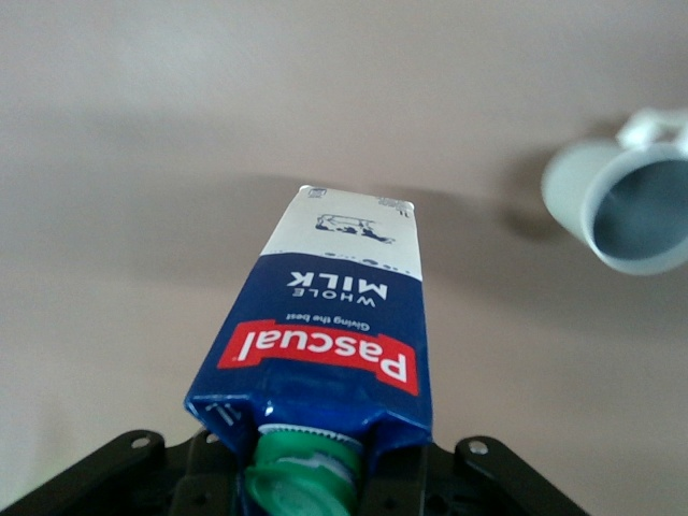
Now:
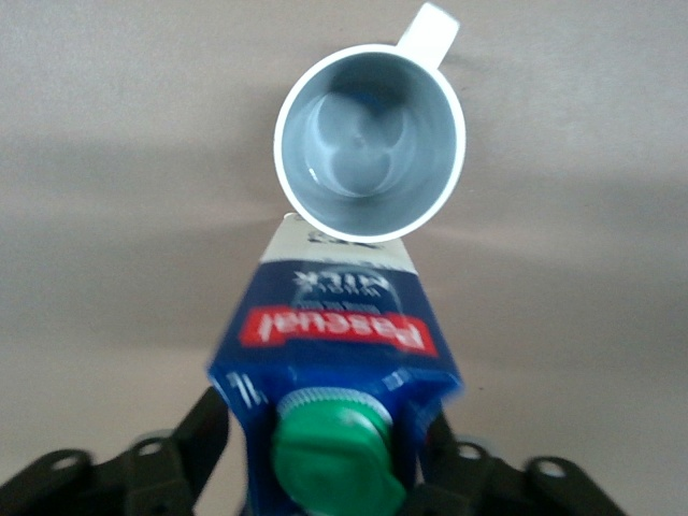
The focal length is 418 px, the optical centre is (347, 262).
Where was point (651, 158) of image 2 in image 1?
out of view
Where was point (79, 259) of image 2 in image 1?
hidden
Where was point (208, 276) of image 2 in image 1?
[451, 272]
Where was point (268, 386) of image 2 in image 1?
moved
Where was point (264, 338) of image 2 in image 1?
moved
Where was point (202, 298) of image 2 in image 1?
[444, 287]
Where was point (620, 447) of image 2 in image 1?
out of view
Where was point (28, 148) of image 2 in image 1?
[342, 178]
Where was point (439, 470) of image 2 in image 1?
on the gripper
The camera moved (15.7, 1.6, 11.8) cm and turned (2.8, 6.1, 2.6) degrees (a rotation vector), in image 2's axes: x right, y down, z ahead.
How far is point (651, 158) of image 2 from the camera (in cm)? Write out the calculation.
Match in image 1: out of view, so can't triangulate
Estimated depth ≈ 27.1 cm
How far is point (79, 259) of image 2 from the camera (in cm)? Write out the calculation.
Match in image 1: hidden, so can't triangulate
Estimated depth ≈ 28.9 cm
